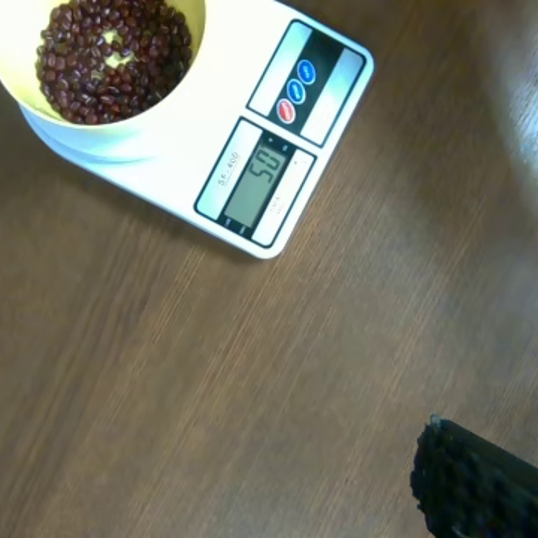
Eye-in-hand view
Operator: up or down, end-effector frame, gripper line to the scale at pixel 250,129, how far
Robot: 0.7 inches up
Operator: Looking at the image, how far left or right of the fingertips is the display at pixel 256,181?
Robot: 1.4 inches right
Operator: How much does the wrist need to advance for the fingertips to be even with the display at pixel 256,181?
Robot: 9.0 inches
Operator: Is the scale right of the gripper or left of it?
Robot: right
